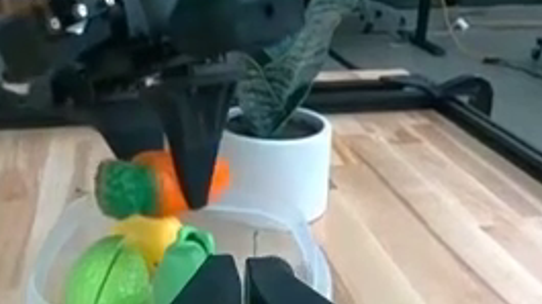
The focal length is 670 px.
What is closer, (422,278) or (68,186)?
(422,278)

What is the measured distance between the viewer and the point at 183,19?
31.2 centimetres

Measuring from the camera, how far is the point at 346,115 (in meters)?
0.792

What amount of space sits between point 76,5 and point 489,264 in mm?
339

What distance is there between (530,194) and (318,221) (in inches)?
7.82

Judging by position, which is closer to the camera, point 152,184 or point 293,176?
point 152,184

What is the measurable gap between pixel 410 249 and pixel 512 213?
0.116 meters

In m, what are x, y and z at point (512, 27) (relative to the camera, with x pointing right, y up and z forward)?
(1.778, 0.926, 5.229)

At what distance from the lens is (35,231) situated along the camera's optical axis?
501 millimetres

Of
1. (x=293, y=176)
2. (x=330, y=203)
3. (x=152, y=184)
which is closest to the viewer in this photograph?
(x=152, y=184)

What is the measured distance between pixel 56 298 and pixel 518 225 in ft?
1.201

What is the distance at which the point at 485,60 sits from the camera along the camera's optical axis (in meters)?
4.548

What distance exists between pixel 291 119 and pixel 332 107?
255 mm

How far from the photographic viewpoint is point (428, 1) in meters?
4.748

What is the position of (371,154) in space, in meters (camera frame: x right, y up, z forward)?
(0.097, -0.003, 0.678)

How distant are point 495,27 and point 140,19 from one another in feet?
17.395

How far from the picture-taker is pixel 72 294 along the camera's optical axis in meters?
0.354

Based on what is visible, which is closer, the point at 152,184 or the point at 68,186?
the point at 152,184

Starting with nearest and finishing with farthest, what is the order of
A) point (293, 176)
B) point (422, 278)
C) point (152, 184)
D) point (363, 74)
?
point (152, 184) < point (422, 278) < point (293, 176) < point (363, 74)

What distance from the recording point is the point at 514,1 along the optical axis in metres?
5.045

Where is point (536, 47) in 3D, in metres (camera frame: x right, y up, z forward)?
(1.693, 0.668, 4.528)

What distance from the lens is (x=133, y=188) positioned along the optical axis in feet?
1.208

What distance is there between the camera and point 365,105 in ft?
2.657
